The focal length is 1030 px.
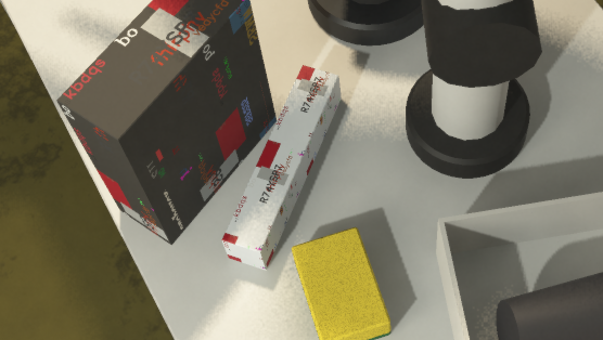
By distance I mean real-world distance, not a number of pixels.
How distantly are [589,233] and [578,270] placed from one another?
39 millimetres

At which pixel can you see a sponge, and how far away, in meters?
(342, 290), 0.900 meters

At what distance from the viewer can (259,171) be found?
0.95 metres

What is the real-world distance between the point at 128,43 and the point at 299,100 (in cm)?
20.4

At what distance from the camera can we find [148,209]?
0.92 meters

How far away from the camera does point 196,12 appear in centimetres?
84.8

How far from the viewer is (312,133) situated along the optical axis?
968 millimetres

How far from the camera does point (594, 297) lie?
0.81 m

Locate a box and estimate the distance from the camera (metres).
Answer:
(175,102), 0.840 metres

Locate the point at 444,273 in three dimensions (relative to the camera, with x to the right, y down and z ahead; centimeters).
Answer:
(12.6, 9.1, 90.2)

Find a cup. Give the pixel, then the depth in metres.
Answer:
[572,323], 0.805 metres

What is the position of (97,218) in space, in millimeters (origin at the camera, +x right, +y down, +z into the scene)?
(-385, 91, 1970)

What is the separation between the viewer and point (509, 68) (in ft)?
2.72

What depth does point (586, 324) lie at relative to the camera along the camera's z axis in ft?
2.64

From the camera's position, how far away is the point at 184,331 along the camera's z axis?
0.93m
